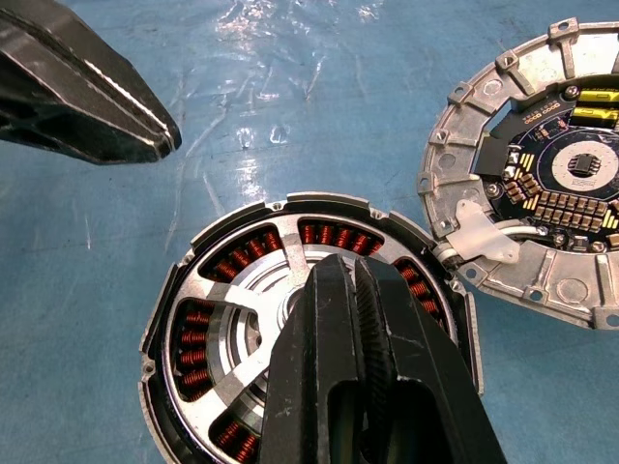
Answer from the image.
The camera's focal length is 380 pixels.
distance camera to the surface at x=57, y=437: 13cm
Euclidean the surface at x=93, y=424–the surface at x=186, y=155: 13cm
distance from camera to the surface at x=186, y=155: 20cm
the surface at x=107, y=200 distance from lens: 18cm
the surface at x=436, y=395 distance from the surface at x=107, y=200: 18cm
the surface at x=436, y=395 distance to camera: 6cm
